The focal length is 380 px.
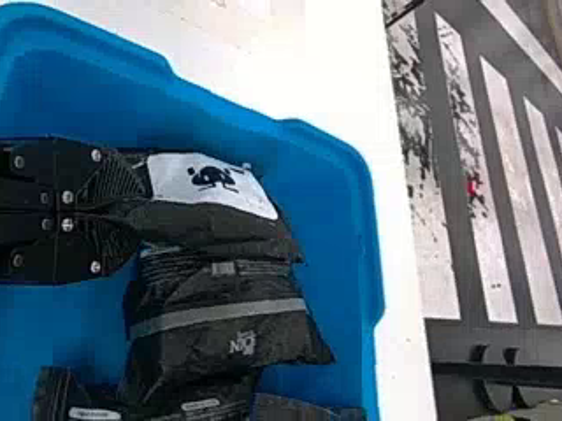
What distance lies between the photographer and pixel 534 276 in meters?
2.80

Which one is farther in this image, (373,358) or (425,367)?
(425,367)

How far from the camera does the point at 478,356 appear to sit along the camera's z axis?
2.01 meters

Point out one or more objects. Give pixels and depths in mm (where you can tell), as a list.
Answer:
- grey-striped black package [227, 330]: 211 mm
- white-labelled black package [218, 227]

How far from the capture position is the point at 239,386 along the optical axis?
21.2 cm

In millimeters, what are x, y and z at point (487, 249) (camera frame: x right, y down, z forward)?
(1272, 245, 2413)

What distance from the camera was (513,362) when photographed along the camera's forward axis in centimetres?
219.6

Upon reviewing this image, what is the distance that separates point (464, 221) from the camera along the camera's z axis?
7.537 ft

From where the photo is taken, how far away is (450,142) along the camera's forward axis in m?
2.46

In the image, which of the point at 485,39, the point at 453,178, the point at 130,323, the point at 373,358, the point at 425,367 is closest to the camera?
the point at 130,323

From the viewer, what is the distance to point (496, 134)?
3040mm

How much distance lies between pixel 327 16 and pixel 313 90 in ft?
0.40

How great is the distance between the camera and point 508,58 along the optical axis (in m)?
3.87

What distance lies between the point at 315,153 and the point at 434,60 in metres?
2.76

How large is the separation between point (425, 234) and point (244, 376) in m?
1.91

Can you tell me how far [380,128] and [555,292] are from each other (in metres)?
3.30

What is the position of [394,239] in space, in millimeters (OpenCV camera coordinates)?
(121, 31, 417)

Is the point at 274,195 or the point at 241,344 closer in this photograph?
the point at 241,344
